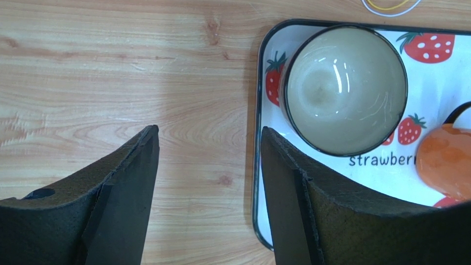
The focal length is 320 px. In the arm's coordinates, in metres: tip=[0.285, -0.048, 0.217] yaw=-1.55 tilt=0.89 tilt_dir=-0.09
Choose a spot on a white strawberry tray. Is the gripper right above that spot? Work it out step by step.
White strawberry tray: at (462, 65)
Going straight down, the gripper lands at: (184, 113)
Error right in the picture ~ 0.351 m
Error up in the picture ~ 0.064 m
Picture right, in the arm's axes = (cos(yaw), sin(yaw)) = (cos(-1.55), sin(-1.55)) = (0.021, -1.000)
Picture up, in the arm's axes = (-sin(yaw), cos(yaw)) = (1.000, 0.021)
Move = error right * picture right + error up * picture up = 0.351 * (0.021, -1.000) + 0.064 * (1.000, 0.021) = (0.071, -0.350) m
New position = tip + move = (0.285, -0.048) + (0.071, -0.350) = (0.356, -0.398) m
Distance to move = sqrt(0.071**2 + (-0.350)**2) = 0.357 m
Lined up (within 0.02 m)? 0.357 >= 0.02, so no
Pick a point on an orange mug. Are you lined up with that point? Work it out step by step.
Orange mug: at (467, 158)
Going straight down, the gripper lands at: (184, 113)
Error right in the picture ~ 0.291 m
Error up in the picture ~ -0.042 m
Picture right, in the arm's axes = (cos(yaw), sin(yaw)) = (cos(-1.55), sin(-1.55)) = (0.021, -1.000)
Picture up, in the arm's axes = (-sin(yaw), cos(yaw)) = (1.000, 0.021)
Move = error right * picture right + error up * picture up = 0.291 * (0.021, -1.000) + (-0.042) * (1.000, 0.021) = (-0.036, -0.292) m
New position = tip + move = (0.285, -0.048) + (-0.036, -0.292) = (0.249, -0.340) m
Distance to move = sqrt((-0.036)**2 + (-0.292)**2) = 0.294 m
Lined up (within 0.02 m)? 0.294 >= 0.02, so no
